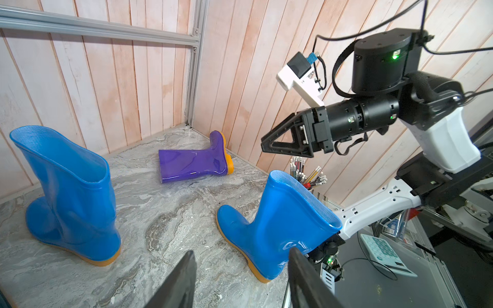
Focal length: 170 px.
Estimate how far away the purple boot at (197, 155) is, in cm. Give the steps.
Physical span ≈ 24.9 cm
Endpoints: (159, 160), (226, 152)
Span in the image = √((226 − 159)² + (160 − 152)²) = 67 px
Depth = focal length × physical span / span in the image = 170 × 24.9 / 67 = 63.2 cm
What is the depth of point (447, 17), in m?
0.46
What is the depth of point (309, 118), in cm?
26.0
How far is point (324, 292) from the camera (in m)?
0.06
